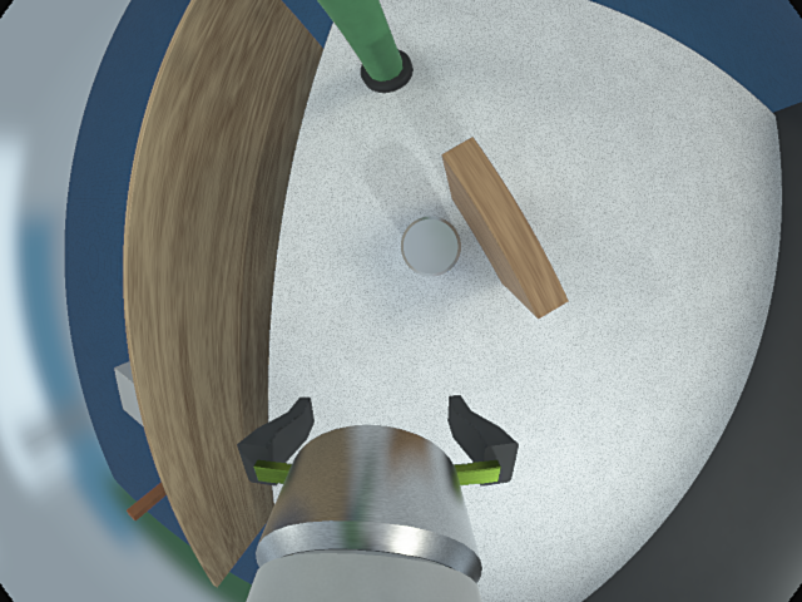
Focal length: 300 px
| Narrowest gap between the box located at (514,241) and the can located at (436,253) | 2.1 centimeters |
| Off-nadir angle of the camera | 15° |
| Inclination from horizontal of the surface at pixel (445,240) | 0° |
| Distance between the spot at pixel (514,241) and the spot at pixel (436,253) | 14.8 centimeters |
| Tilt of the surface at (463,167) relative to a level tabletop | 0° |
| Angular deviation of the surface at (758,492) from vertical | 0° |
